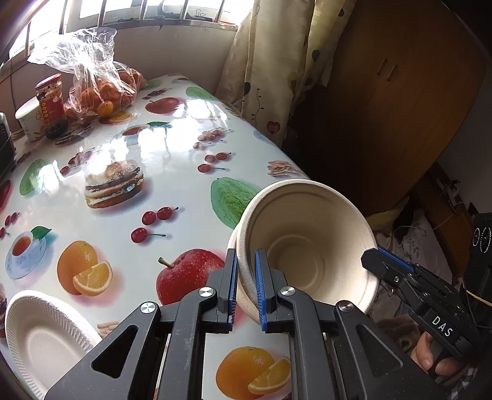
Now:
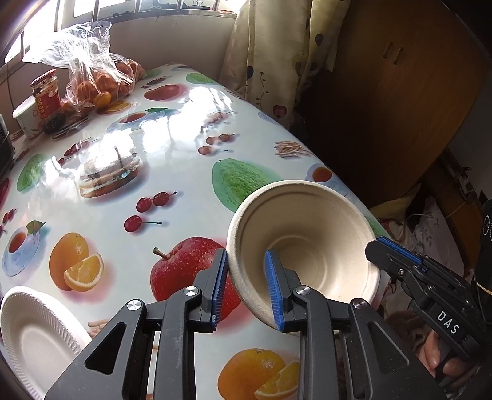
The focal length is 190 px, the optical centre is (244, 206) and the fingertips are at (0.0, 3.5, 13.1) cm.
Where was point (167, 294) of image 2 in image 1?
[174, 298]
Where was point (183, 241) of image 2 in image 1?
[185, 252]
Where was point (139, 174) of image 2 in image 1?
[143, 188]
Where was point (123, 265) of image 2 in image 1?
[131, 273]
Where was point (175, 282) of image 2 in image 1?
[178, 289]
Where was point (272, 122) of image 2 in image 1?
[266, 141]
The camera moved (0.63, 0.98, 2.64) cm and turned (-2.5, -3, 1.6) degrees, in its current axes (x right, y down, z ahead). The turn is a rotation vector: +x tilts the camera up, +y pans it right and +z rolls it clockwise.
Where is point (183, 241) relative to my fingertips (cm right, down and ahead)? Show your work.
In image 1: (185, 252)
Lens distortion: small
With the camera's turn undone = (185, 252) rotated by (2.5, 3, -1.6) degrees = (197, 244)
Parallax in x = 197 - 183 = 14 px
Pixels from centre = 197 - 244 = -47 px
Depth = (focal length × move right - pixels from centre × move ahead) / parallax = (190 × 0.63 - (-47) × 2.64) / 14 = (119.7 - (-124.08)) / 14 = 243.78 / 14 = 17.4 cm
Right of the camera ≈ -5.9 cm
Down from the camera ≈ 3.3 cm
From the fingertips = (right, down, depth) - fingertips = (-5.9, 3.3, 17.4) - (0.0, 3.5, 13.1) = (-5.9, -0.2, 4.3) cm
Between the fingers? no
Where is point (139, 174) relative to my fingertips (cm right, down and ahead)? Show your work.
In image 1: (143, 188)
Lens distortion: too large to triangulate
Depth by eye ≈ 20.6 cm
Right of the camera ≈ -13.0 cm
Down from the camera ≈ -4.0 cm
From the fingertips = (right, down, depth) - fingertips = (-13.0, -4.0, 20.6) - (0.0, 3.5, 13.1) = (-13.0, -7.5, 7.5) cm
Between the fingers? no
